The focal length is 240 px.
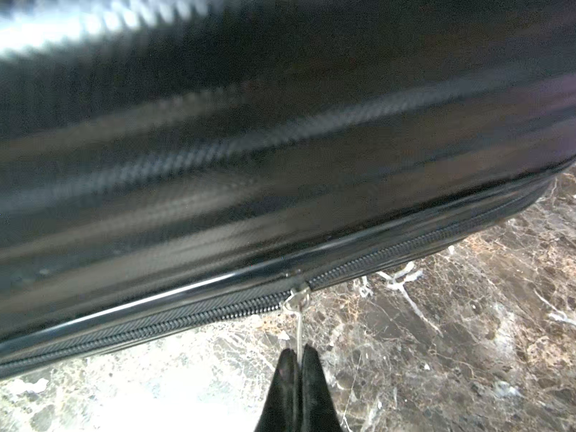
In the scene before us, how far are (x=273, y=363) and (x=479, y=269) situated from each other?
0.626 ft

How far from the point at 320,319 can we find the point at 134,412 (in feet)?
0.502

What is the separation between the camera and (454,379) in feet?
0.577

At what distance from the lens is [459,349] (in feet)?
0.602

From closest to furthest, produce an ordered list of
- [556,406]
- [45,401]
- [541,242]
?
[556,406]
[45,401]
[541,242]

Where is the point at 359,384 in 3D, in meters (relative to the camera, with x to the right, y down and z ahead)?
(0.054, 0.118, 0.179)

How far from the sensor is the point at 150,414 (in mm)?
180

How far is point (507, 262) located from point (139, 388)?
319 mm

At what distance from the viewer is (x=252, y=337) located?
19.6 centimetres

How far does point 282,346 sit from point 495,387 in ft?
0.529

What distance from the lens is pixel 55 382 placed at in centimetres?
19.2

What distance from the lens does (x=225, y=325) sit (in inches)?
7.91

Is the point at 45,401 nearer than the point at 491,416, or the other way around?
the point at 491,416

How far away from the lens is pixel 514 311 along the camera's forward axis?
0.628 feet

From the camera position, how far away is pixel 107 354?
197 mm

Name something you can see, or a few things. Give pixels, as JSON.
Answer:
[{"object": "slider", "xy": [298, 295]}, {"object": "zipper track", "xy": [418, 243]}]

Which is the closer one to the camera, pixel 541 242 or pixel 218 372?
pixel 218 372

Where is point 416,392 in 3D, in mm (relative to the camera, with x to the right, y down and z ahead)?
(95, 122, 174)
